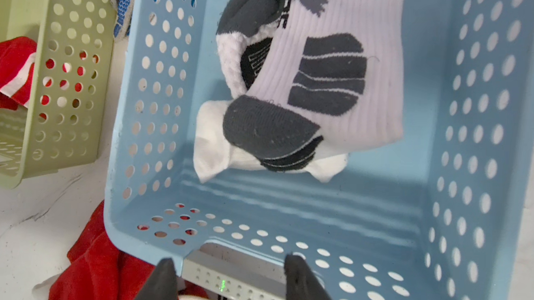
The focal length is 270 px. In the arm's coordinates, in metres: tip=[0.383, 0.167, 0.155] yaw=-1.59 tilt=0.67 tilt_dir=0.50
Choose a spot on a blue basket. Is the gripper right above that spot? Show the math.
Blue basket: pixel (475, 131)
Spot straight below the gripper: (291, 202)
Offset right in the picture ≈ 0.102 m
Offset up in the picture ≈ 0.050 m
Picture right, in the arm's axes = (cos(yaw), sin(yaw)) = (cos(-1.59), sin(-1.59)) = (-0.019, -1.000)
Picture up, in the arm's axes = (-sin(yaw), cos(yaw)) = (1.000, -0.019)
Move = offset right × picture right + offset up × picture up = 0.102 × (-0.019, -1.000) + 0.050 × (1.000, -0.019) = (0.048, -0.103) m
Target = tip + move = (0.383, 0.167) + (0.048, -0.103) = (0.431, 0.064) m
Length of the move = √(0.048² + (-0.103)²) = 0.114 m
Lined up (within 0.02 m)? 0.114 ≥ 0.02, so no
